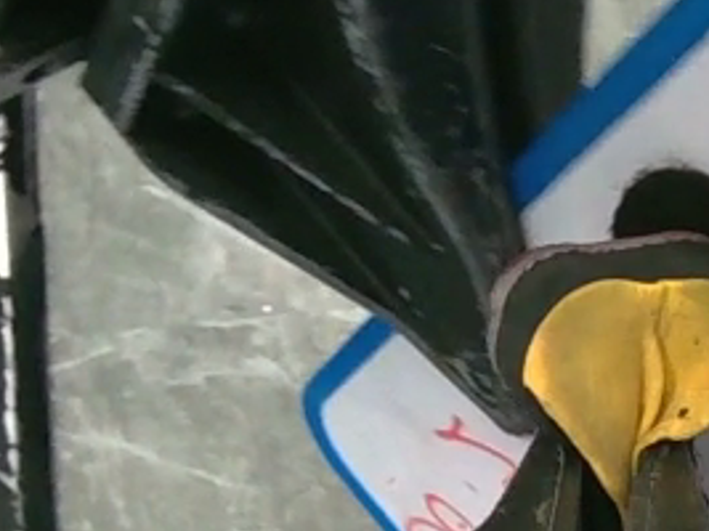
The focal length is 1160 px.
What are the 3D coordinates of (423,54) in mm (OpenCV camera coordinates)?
(9, -26, 146)

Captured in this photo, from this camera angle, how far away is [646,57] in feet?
0.436

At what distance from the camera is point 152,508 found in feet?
1.134

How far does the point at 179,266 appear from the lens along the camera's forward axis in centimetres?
35.2

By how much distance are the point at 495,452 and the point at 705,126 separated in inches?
4.00

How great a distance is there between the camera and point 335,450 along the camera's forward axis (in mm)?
272

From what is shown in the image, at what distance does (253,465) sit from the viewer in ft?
1.109

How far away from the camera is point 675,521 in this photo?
103 mm

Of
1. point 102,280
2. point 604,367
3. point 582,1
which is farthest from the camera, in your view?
point 102,280

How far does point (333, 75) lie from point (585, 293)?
59mm

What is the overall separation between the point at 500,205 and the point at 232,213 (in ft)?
0.164

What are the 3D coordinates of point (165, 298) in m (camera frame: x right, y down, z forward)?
(-0.051, 0.010, 0.352)

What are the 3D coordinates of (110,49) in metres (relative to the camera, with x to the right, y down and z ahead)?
(-0.033, -0.030, 0.178)

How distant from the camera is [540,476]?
12.1cm

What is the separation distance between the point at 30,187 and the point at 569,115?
0.250 m

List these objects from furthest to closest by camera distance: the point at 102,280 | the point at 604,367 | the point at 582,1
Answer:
the point at 102,280
the point at 582,1
the point at 604,367

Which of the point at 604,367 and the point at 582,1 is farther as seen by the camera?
the point at 582,1

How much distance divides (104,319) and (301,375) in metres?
0.060

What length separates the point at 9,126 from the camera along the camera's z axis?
37.2 cm

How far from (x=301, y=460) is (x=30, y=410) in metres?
0.081

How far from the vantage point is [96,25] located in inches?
7.07

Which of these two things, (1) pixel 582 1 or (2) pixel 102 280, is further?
(2) pixel 102 280
